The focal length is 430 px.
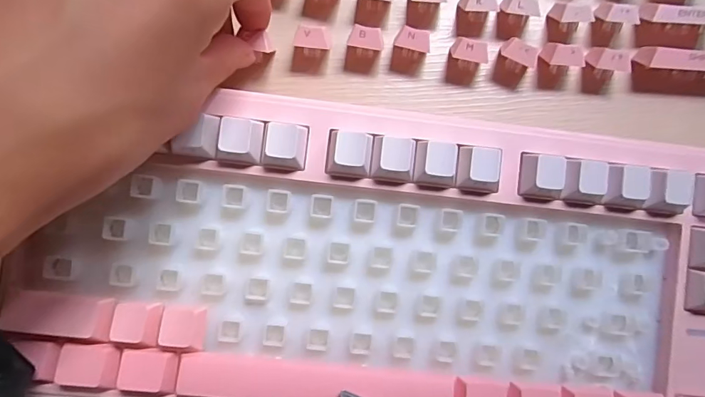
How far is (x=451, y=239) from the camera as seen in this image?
0.191 meters

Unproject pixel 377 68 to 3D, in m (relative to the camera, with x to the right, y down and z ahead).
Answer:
(0.014, -0.066, 0.223)

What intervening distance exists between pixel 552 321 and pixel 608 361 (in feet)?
0.112

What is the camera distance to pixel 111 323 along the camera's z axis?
175mm

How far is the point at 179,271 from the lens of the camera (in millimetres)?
187

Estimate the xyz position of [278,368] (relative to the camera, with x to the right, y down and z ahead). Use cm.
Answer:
(-3.2, 7.4, 18.6)

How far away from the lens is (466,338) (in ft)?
0.621

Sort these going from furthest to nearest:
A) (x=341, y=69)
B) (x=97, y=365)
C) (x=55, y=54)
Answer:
(x=341, y=69)
(x=97, y=365)
(x=55, y=54)

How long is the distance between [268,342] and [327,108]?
4.20 inches

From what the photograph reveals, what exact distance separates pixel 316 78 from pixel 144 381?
0.156m

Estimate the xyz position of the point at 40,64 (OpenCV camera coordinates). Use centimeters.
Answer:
(-7.8, -3.4, 11.4)

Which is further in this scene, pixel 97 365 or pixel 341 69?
pixel 341 69

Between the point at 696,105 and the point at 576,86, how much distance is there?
6.8cm

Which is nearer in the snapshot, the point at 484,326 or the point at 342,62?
the point at 484,326

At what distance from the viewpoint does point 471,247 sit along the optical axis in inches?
7.53

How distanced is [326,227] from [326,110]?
0.052m

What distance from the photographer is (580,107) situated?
0.733ft

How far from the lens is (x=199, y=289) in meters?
0.188

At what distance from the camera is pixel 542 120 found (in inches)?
8.70

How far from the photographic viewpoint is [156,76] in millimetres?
132

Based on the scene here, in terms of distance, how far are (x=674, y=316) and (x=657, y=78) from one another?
122 millimetres

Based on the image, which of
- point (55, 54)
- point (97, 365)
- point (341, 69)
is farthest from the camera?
point (341, 69)

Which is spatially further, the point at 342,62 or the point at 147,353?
the point at 342,62
